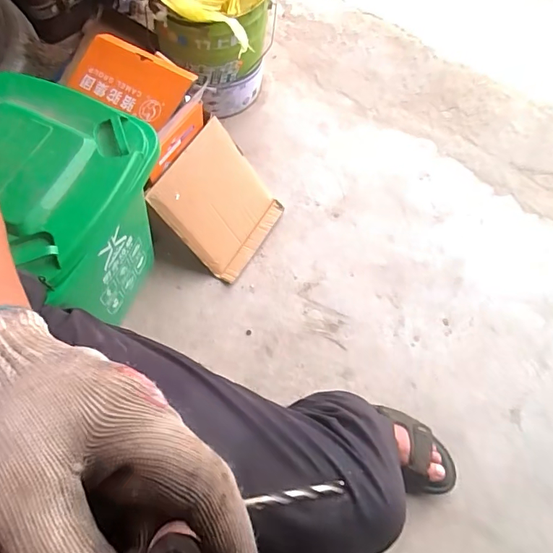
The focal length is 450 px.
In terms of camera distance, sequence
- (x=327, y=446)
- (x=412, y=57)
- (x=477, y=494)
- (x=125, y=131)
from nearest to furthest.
(x=327, y=446), (x=125, y=131), (x=477, y=494), (x=412, y=57)

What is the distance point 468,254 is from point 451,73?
57.2 centimetres

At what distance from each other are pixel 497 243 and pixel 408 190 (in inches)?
9.01

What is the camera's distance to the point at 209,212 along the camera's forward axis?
100.0 cm

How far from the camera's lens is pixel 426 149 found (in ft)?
3.979

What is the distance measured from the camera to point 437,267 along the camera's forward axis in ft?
3.603

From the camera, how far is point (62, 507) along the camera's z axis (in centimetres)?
15.4

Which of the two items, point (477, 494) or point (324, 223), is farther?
point (324, 223)

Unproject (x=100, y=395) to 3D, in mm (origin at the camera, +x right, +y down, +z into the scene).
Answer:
(-68, 44, 168)

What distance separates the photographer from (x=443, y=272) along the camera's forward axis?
1.093 m

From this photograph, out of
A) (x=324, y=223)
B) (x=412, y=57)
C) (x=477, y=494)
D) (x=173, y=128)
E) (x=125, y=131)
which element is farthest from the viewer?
(x=412, y=57)

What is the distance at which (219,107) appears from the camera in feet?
3.811

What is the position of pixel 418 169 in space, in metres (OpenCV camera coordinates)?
(0.343, -0.280, 1.184)

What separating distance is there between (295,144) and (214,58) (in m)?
0.311

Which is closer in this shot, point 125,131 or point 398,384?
point 125,131

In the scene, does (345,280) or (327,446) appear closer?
(327,446)

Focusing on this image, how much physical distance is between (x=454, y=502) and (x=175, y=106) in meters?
0.895

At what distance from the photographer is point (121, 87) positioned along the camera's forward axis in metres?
0.830

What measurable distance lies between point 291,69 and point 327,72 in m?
0.102

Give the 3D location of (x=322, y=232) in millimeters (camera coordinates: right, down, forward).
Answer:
(100, -114, 1097)

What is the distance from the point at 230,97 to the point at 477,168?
25.76 inches

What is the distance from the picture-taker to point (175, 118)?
81.7 centimetres

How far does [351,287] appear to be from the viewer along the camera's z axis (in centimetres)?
105.7
